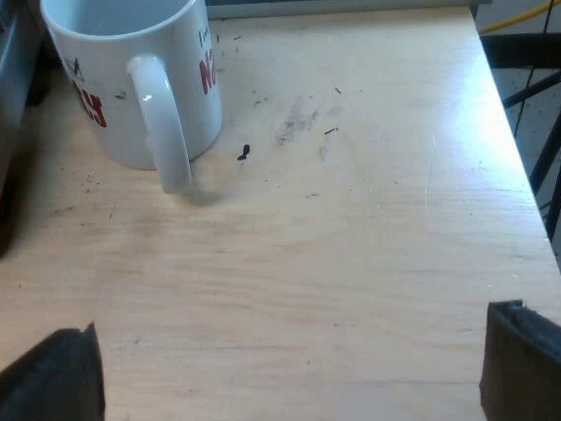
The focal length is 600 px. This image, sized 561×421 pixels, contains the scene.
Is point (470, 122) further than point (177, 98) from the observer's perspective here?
Yes

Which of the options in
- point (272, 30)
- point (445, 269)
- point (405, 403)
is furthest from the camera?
point (272, 30)

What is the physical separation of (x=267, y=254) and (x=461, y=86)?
0.584ft

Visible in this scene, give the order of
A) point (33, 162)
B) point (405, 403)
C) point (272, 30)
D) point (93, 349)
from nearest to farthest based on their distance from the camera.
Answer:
point (93, 349) < point (405, 403) < point (33, 162) < point (272, 30)

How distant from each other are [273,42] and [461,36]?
5.18 inches

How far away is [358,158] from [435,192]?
0.050 m

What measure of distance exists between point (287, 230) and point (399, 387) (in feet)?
0.340

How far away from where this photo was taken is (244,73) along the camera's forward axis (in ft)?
1.351

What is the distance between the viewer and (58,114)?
39.4 centimetres

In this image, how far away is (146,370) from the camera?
0.933 feet

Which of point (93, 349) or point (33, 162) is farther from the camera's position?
point (33, 162)

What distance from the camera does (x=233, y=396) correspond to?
0.903 feet

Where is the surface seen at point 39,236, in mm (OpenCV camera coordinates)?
(-135, 15, 336)

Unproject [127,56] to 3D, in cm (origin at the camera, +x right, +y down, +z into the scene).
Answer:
(-7.4, -7.5, 29.4)

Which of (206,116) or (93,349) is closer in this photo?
(93,349)

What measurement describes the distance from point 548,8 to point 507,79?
664 mm

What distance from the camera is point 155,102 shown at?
28.2 cm

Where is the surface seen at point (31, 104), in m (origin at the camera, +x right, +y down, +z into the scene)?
(-0.165, -0.070, 0.401)

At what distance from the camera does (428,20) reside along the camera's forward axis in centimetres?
43.8

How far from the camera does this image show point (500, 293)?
0.990 ft

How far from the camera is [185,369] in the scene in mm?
284

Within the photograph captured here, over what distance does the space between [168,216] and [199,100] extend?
0.068m

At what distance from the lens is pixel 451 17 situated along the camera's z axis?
0.439 metres
